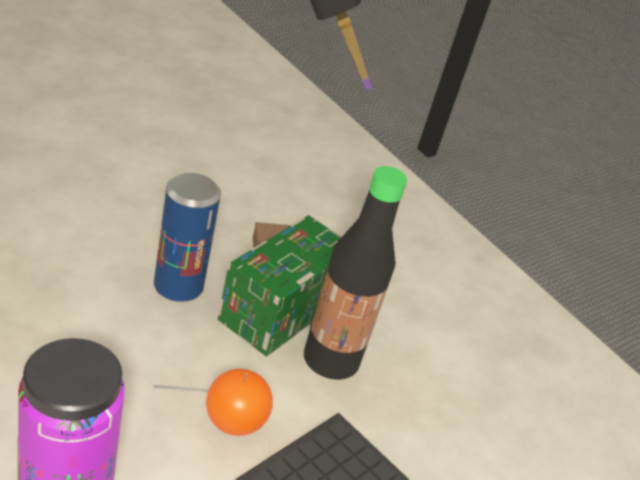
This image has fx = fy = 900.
1. Could you estimate how much farther the box at (277, 285) is from the camera than the jar at (69, 412), in cm? Just the number.
24.3
2. What depth would a depth sensor at the camera report for the surface at (298, 446), in cm? Just the number.
80.6
3. Tell me the distance from the viewpoint to the bottle at (356, 282). (in cm) Just the number.
81.7
4. what is distance of the can at (186, 236) to the camera
(in cm) Just the number.
87.3
5. the surface at (99, 31) further from lens than the surface at (282, 333)
Yes
6. Answer this for the image: the surface at (315, 292) closer to the camera than the surface at (596, 3)?
Yes
